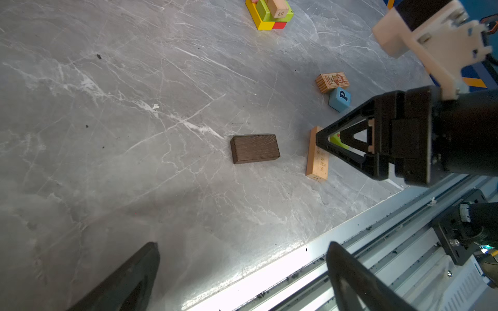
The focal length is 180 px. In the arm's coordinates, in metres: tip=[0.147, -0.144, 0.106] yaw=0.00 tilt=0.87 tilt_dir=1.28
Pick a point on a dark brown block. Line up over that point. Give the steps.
Dark brown block: pixel (253, 148)
Spot straight below the gripper: (209, 238)
Offset right in the picture ≈ 0.044 m
Offset up in the picture ≈ 0.095 m
Picture right, in the arm's axes = (cos(yaw), sin(yaw)) = (cos(0.00), sin(0.00)) = (1.000, 0.000)
Picture up, in the arm's axes = (-sin(yaw), cos(yaw)) = (0.000, 1.000)
Move = offset right · picture right + offset up · picture up = 0.044 · (1.000, 0.000) + 0.095 · (0.000, 1.000) = (0.044, 0.095) m
New position = tip + move = (0.147, -0.144) + (0.044, 0.095) = (0.191, -0.049) m
Distance to move = √(0.044² + 0.095²) = 0.105 m
Already lined up (within 0.02 m)? 0.105 ≥ 0.02, so no
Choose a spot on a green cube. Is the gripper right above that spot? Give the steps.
Green cube: pixel (263, 11)
Spot straight below the gripper: (209, 238)
Offset right in the picture ≈ 0.063 m
Offset up in the picture ≈ 0.320 m
Picture right, in the arm's axes = (cos(yaw), sin(yaw)) = (cos(0.00), sin(0.00)) = (1.000, 0.000)
Picture up, in the arm's axes = (-sin(yaw), cos(yaw)) = (0.000, 1.000)
Move = offset right · picture right + offset up · picture up = 0.063 · (1.000, 0.000) + 0.320 · (0.000, 1.000) = (0.063, 0.320) m
New position = tip + move = (0.147, -0.144) + (0.063, 0.320) = (0.210, 0.176) m
Distance to move = √(0.063² + 0.320²) = 0.326 m
Lined up (within 0.02 m)? 0.326 ≥ 0.02, so no
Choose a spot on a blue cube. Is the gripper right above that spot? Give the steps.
Blue cube: pixel (339, 99)
Spot straight below the gripper: (209, 238)
Offset right in the picture ≈ 0.202 m
Offset up in the picture ≈ 0.195 m
Picture right, in the arm's axes = (cos(yaw), sin(yaw)) = (cos(0.00), sin(0.00)) = (1.000, 0.000)
Picture up, in the arm's axes = (-sin(yaw), cos(yaw)) = (0.000, 1.000)
Move = offset right · picture right + offset up · picture up = 0.202 · (1.000, 0.000) + 0.195 · (0.000, 1.000) = (0.202, 0.195) m
New position = tip + move = (0.147, -0.144) + (0.202, 0.195) = (0.349, 0.051) m
Distance to move = √(0.202² + 0.195²) = 0.281 m
Lined up (within 0.02 m)? 0.281 ≥ 0.02, so no
